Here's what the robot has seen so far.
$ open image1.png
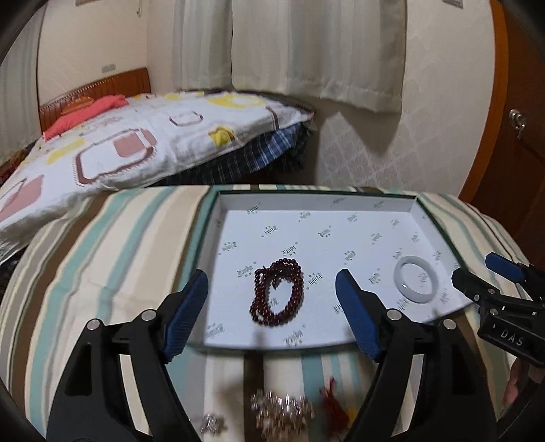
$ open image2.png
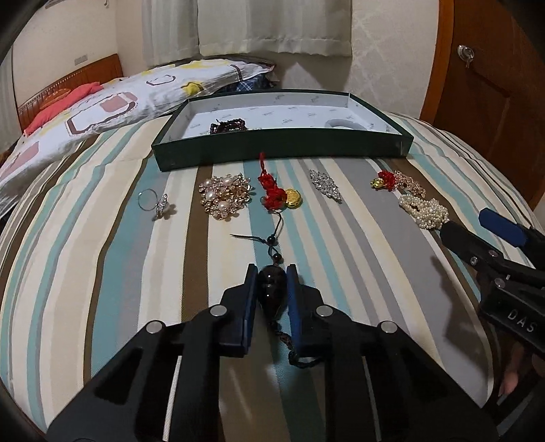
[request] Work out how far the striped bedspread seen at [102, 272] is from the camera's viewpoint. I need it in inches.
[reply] I'd say 4.7 inches.
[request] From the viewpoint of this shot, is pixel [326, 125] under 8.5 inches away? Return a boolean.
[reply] False
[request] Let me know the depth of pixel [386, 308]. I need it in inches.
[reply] About 4.4 inches.
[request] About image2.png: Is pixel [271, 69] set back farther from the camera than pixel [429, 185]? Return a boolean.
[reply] True
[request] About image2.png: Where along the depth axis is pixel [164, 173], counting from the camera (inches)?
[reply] Looks like 8.2 inches.
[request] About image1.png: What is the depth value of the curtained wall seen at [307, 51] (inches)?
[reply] Looks like 24.0 inches.
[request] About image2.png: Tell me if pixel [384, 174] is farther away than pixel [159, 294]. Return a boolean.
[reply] True
